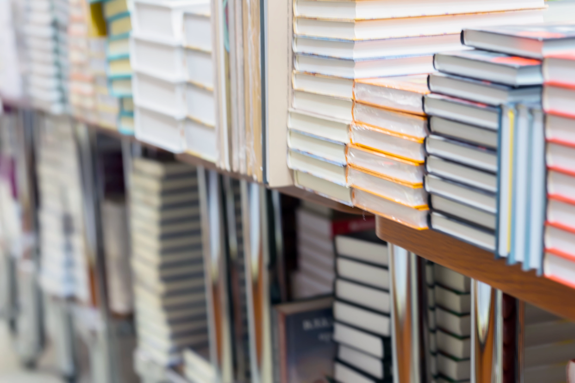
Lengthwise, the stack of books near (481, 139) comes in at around twenty-two centimetres.
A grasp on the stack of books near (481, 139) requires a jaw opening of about twelve centimetres.
